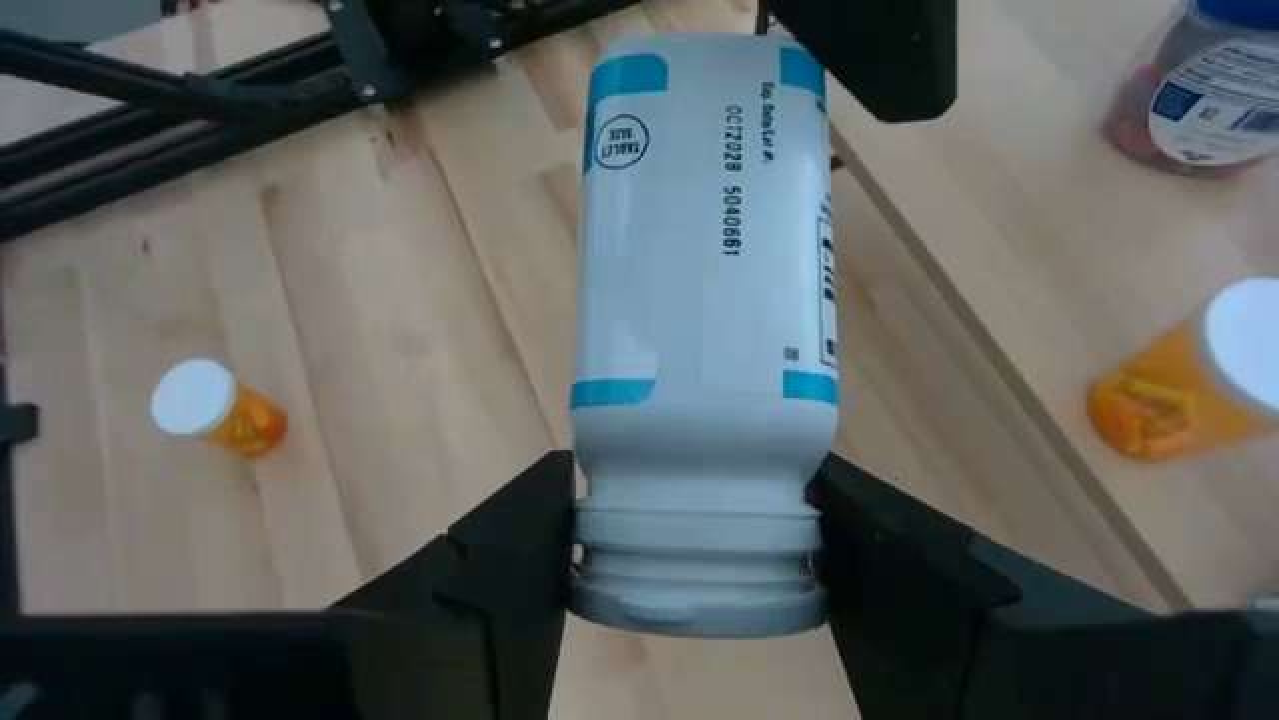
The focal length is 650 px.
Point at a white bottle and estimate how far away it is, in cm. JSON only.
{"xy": [704, 403], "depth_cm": 8.0}
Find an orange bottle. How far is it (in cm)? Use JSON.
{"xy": [210, 409], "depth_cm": 36.1}
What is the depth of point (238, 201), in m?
0.50
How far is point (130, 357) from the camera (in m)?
0.45
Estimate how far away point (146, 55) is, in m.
0.57
